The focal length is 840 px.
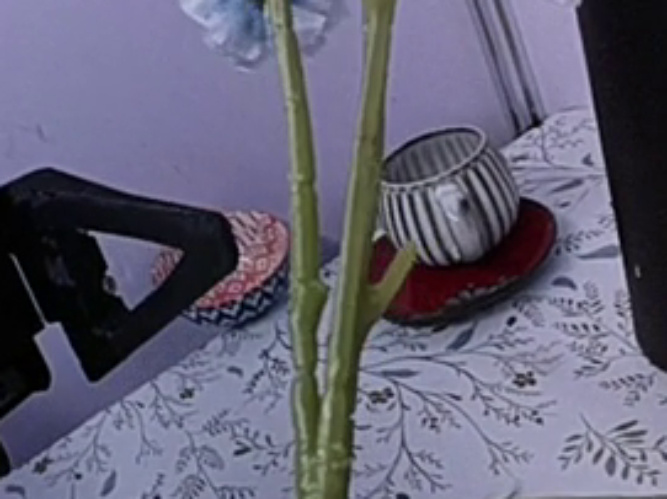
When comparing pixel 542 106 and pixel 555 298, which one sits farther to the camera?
pixel 542 106

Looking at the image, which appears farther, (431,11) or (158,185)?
(431,11)

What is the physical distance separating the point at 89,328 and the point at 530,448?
0.26m

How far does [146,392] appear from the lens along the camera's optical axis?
62.4 cm

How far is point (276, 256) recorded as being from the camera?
65.0 centimetres

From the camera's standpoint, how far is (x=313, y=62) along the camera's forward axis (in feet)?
2.36

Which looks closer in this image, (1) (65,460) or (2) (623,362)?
(2) (623,362)

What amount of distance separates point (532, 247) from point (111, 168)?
0.33m

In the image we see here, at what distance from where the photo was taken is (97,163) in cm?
65.1

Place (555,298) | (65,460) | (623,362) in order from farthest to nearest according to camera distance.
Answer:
(65,460), (555,298), (623,362)

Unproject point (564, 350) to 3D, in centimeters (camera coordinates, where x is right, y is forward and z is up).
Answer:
(13.6, 47.8, -5.8)

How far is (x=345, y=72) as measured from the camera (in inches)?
28.92

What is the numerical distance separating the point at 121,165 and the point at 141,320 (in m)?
0.45

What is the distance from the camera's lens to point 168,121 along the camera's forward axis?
67.5cm

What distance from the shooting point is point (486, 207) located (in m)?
0.56

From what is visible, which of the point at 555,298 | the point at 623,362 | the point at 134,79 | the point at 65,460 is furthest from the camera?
the point at 134,79

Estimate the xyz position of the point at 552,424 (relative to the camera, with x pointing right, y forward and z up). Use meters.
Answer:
(0.117, 0.428, -0.091)

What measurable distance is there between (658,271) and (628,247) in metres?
0.02

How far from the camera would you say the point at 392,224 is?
22.86 inches

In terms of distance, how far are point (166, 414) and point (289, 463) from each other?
137 mm

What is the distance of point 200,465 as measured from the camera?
1.681ft

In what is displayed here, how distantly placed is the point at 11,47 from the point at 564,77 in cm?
51.1

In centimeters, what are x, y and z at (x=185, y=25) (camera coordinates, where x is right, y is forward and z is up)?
(-12.0, 66.7, 18.5)
